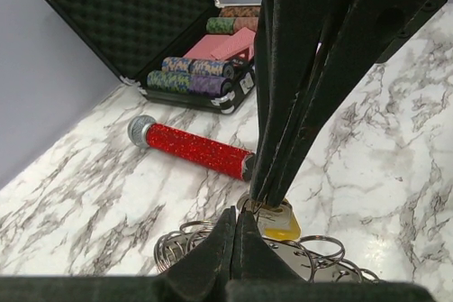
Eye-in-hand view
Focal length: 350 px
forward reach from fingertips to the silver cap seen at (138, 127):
32.0 centimetres
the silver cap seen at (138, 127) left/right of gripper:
left
